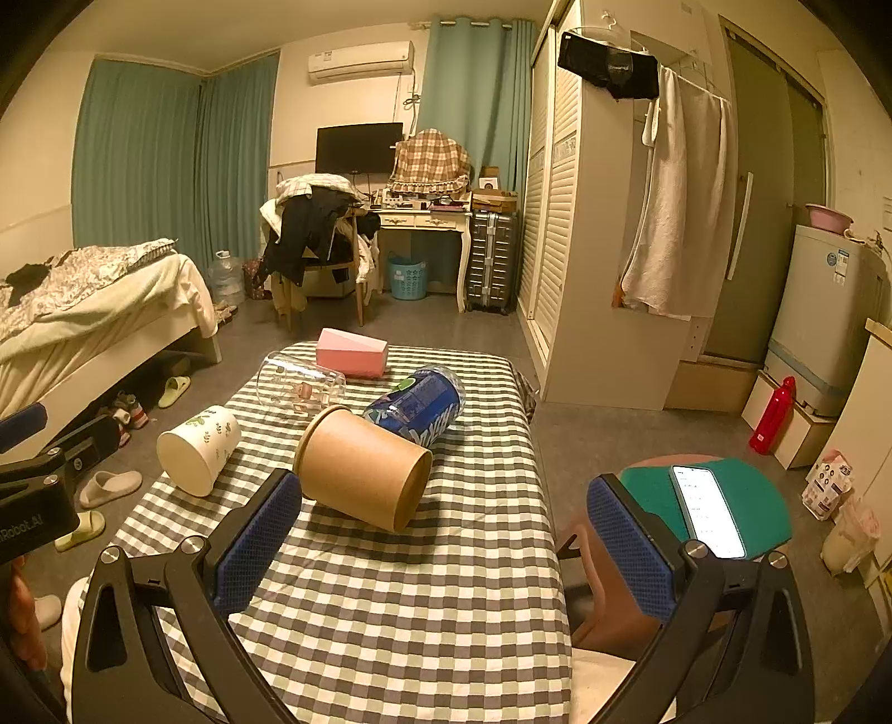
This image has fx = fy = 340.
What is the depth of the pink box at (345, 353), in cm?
48.6
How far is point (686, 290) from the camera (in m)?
1.094
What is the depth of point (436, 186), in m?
2.264
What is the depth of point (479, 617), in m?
0.193
